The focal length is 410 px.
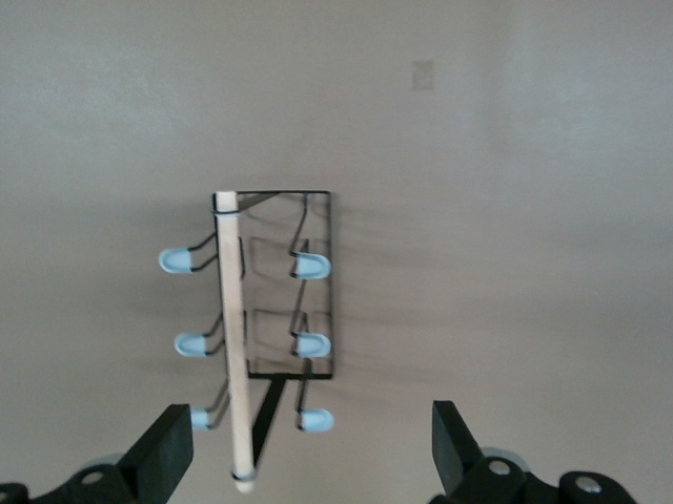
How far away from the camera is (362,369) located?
500mm

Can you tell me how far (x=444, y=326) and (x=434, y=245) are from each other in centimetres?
9.9

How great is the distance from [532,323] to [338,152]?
0.301m

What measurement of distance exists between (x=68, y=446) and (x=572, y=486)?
0.645 meters

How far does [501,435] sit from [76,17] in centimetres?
68.2

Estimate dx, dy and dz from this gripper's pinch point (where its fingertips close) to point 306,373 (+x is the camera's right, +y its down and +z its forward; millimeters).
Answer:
(-30, 81, 335)

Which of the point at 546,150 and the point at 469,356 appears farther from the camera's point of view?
the point at 469,356

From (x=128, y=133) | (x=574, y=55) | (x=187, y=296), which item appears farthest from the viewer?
(x=187, y=296)

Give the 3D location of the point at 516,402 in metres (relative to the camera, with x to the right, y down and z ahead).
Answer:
(0.220, 0.181, 0.502)

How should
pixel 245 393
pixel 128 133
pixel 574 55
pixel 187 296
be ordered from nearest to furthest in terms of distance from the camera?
pixel 245 393
pixel 574 55
pixel 128 133
pixel 187 296

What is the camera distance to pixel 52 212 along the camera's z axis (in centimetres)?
47.0

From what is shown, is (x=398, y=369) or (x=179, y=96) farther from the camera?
(x=398, y=369)

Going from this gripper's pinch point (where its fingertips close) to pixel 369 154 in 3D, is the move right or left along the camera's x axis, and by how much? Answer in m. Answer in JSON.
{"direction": "right", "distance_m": 0.043}

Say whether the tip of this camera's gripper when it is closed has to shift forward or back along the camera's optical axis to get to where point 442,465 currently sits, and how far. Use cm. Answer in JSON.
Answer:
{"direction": "back", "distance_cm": 3.0}

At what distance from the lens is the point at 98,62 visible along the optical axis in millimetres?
430

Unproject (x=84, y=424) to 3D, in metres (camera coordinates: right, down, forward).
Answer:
(-0.337, 0.223, 0.534)

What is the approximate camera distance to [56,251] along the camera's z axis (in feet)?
1.577

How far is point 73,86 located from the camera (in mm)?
437

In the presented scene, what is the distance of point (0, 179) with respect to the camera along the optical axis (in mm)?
463

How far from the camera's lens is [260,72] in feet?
1.400

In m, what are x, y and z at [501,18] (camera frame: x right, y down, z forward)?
(0.162, -0.240, 0.406)

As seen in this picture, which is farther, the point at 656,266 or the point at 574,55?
the point at 656,266

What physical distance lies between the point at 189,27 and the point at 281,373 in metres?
0.401

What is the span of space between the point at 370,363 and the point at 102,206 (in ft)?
1.199

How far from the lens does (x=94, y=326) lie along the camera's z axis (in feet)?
1.644

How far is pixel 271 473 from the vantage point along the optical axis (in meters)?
0.539

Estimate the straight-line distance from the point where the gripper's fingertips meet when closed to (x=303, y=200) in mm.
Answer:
319
